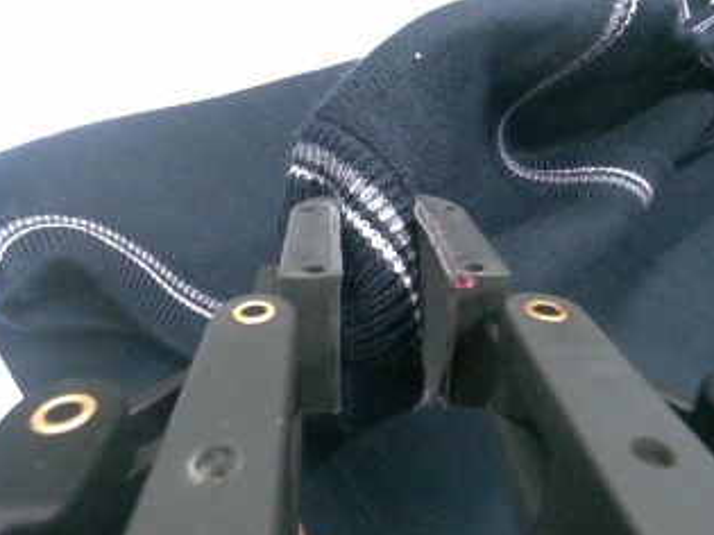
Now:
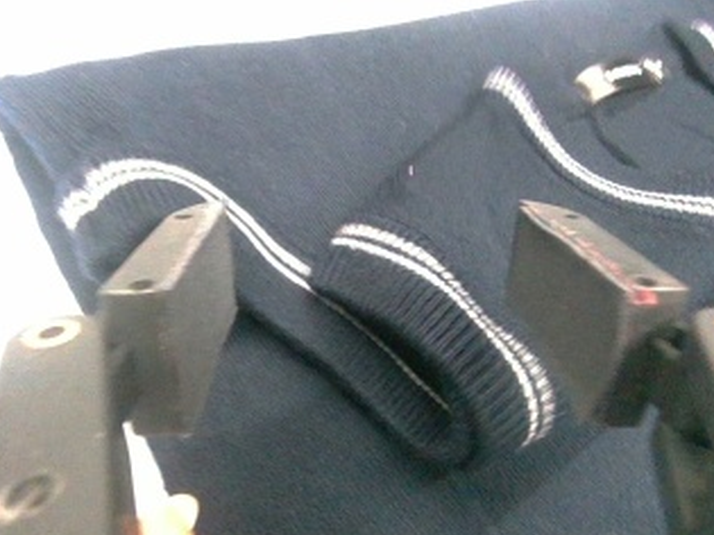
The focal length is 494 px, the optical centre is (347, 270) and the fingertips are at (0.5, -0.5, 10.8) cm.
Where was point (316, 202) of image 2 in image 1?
[222, 241]
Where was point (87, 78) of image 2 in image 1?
[3, 160]
